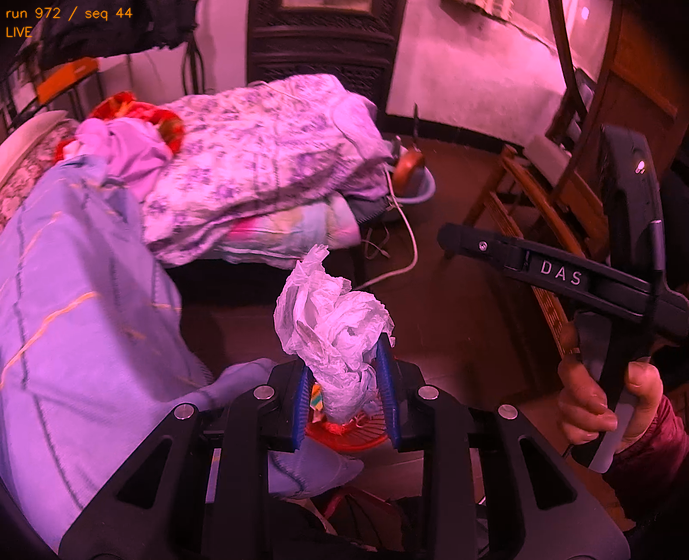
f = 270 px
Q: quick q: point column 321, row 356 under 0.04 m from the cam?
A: Nope
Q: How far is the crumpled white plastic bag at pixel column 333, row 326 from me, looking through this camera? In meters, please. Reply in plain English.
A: From the look of it, the crumpled white plastic bag at pixel column 333, row 326 is 0.108 m from the camera.
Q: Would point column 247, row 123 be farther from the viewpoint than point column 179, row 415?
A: Yep
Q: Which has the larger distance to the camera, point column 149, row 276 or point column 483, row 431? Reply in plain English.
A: Between point column 149, row 276 and point column 483, row 431, the more distant from the lens is point column 149, row 276.
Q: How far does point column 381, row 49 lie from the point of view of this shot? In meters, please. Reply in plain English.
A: Looking through the camera, point column 381, row 49 is about 0.761 m away.
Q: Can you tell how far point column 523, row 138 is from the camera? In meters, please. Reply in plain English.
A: Point column 523, row 138 lies at roughly 1.357 m from the camera.
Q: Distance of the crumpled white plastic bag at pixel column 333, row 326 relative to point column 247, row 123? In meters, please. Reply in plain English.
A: The distance of point column 247, row 123 from the crumpled white plastic bag at pixel column 333, row 326 is about 0.707 m.
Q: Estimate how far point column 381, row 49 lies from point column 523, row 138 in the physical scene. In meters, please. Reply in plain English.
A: The direct distance between point column 523, row 138 and point column 381, row 49 works out to 1.247 m.
